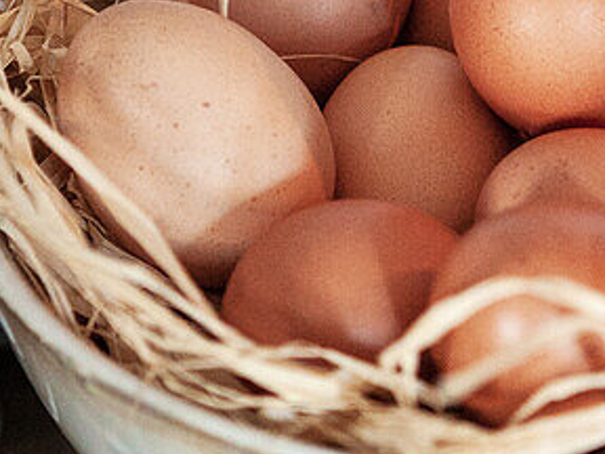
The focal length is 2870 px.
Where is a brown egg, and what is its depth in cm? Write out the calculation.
Position in the image: (190, 127)
Edges: (85, 26), (282, 213)
Apparent size = sqrt((282 - 85)^2 + (213 - 26)^2) = 272 px
Physical size: about 5.2 cm
Distance from the camera = focal length * physical size / apparent size = 2870 * 5.2 / 272 = 54.9 cm
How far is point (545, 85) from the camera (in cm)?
56.5
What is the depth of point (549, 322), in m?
0.496
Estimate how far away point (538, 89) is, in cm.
56.6
